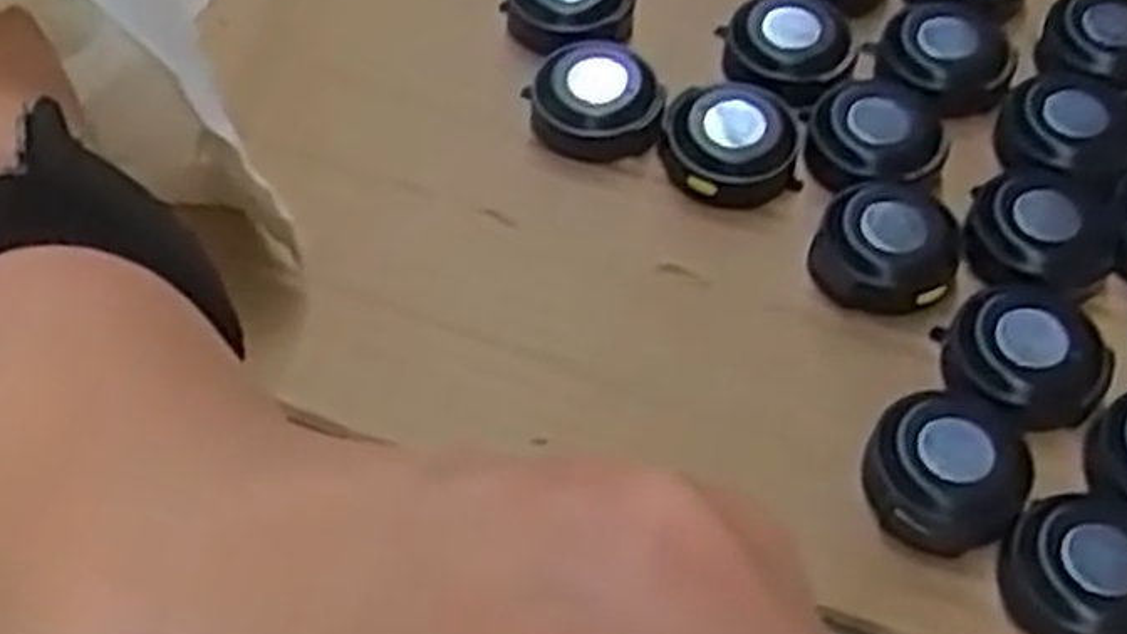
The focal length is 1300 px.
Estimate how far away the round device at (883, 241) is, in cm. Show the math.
Endpoints: (809, 248), (960, 248)
Physical size: about 3.3 cm
Size in the image = 960 - 809 = 151 px
Distance = focal length * physical size / size in the image = 1300 * 3.3 / 151 = 28.4 cm
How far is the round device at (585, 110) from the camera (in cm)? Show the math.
Endpoints: (523, 96), (665, 96)
Physical size: about 3.4 cm
Size in the image = 665 - 523 = 142 px
Distance = focal length * physical size / size in the image = 1300 * 3.4 / 142 = 31.1 cm
